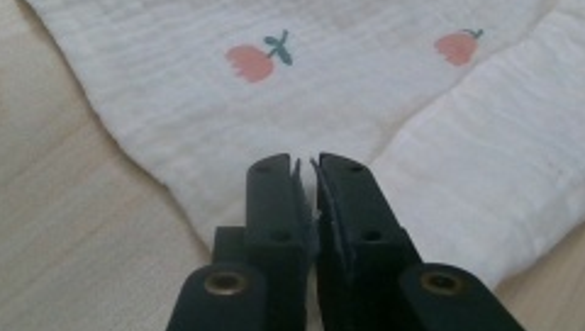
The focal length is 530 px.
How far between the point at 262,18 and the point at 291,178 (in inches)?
4.07

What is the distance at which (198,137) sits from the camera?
0.151 m

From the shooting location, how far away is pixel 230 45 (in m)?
0.174

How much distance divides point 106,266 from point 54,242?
14mm

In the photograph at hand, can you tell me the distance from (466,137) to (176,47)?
95 mm

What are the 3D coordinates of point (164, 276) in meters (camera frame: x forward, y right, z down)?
(0.126, -0.031, 0.027)

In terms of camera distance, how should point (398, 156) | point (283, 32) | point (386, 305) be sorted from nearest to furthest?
point (386, 305) → point (398, 156) → point (283, 32)

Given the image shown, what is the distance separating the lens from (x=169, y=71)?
0.536 ft

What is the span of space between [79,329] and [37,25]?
10.2 cm

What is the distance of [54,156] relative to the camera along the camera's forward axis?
139mm

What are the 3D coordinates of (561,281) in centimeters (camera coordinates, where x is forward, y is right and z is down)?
(15.0, 7.3, 3.2)

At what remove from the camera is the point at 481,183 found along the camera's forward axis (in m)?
0.144

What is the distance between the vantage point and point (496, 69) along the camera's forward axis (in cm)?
18.6

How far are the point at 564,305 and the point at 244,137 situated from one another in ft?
0.319

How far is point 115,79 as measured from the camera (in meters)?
0.158

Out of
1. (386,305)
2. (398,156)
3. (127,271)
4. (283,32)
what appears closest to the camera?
(386,305)

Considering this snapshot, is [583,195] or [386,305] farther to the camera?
[583,195]

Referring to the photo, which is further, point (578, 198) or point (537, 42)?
point (537, 42)

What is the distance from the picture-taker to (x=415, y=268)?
7.3 centimetres

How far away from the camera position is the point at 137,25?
172mm

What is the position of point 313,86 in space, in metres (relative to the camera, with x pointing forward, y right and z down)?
(0.169, 0.006, -0.025)

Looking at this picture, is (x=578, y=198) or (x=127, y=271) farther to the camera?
(x=578, y=198)

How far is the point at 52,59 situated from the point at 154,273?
7.8 cm
